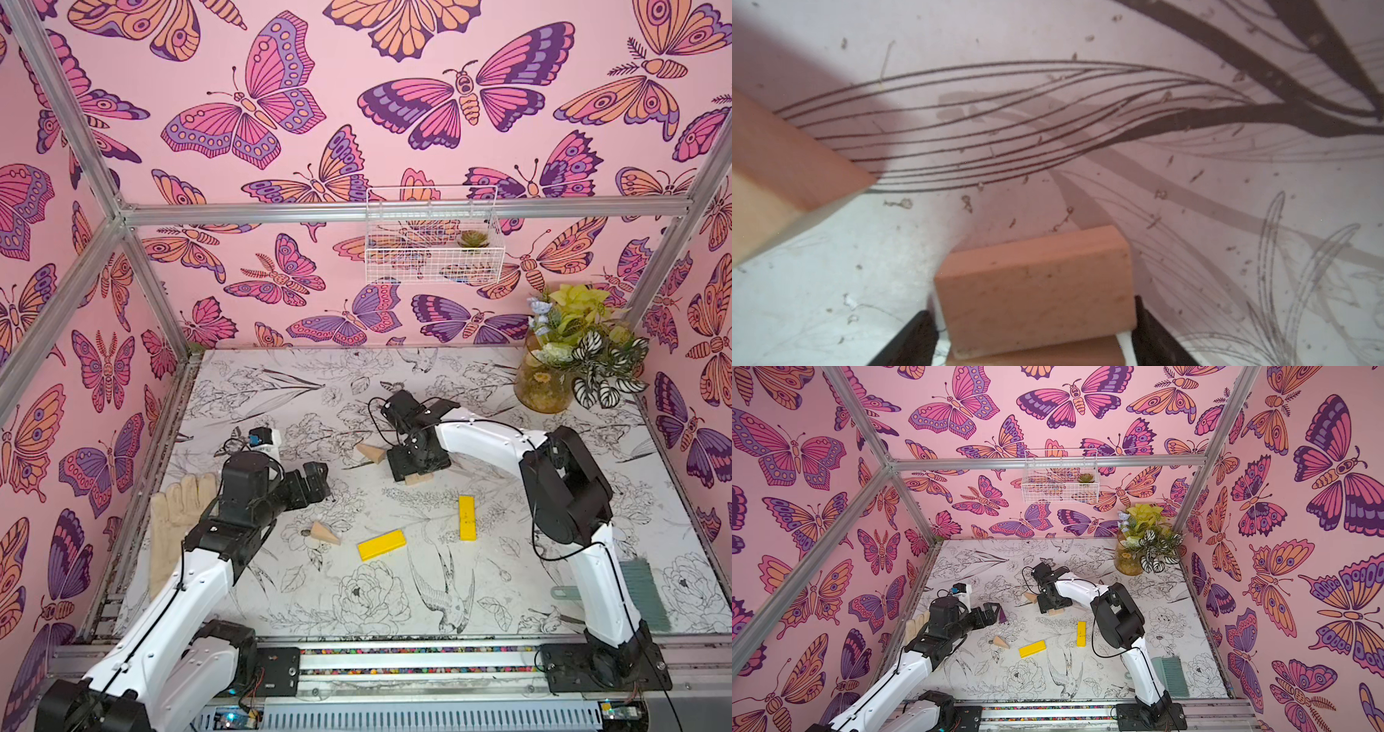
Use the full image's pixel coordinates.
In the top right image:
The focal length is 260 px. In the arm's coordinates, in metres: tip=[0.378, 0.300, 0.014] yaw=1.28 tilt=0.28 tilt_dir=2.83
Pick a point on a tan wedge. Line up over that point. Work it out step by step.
Tan wedge: at (739, 177)
Going straight down, the gripper lands at: (1034, 325)
Offset right in the picture ≈ -0.065 m
Offset up in the picture ≈ 0.057 m
Picture right, in the arm's axes = (cos(yaw), sin(yaw)) = (cos(1.28), sin(1.28)) = (0.287, 0.958)
Picture up, in the arm's axes = (-sin(yaw), cos(yaw)) = (-0.958, 0.287)
Move = offset right × picture right + offset up × picture up = -0.065 × (0.287, 0.958) + 0.057 × (-0.958, 0.287) = (-0.073, -0.046) m
New position = tip + move = (0.378, 0.300) + (-0.073, -0.046) = (0.305, 0.254) m
Length of the move = √((-0.073)² + (-0.046)²) = 0.086 m
Lined up to begin with (within 0.02 m)? 0.086 ≥ 0.02, so no
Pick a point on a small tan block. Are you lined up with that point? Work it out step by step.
Small tan block: at (1034, 291)
Going straight down, the gripper lands at: (1034, 325)
Offset right in the picture ≈ -0.001 m
Offset up in the picture ≈ 0.021 m
Picture right, in the arm's axes = (cos(yaw), sin(yaw)) = (cos(1.28), sin(1.28)) = (0.287, 0.958)
Picture up, in the arm's axes = (-sin(yaw), cos(yaw)) = (-0.958, 0.287)
Move = offset right × picture right + offset up × picture up = -0.001 × (0.287, 0.958) + 0.021 × (-0.958, 0.287) = (-0.020, 0.005) m
New position = tip + move = (0.378, 0.300) + (-0.020, 0.005) = (0.358, 0.305) m
Length of the move = √((-0.020)² + 0.005²) = 0.021 m
Lined up (within 0.02 m)? 0.021 ≥ 0.02, so no
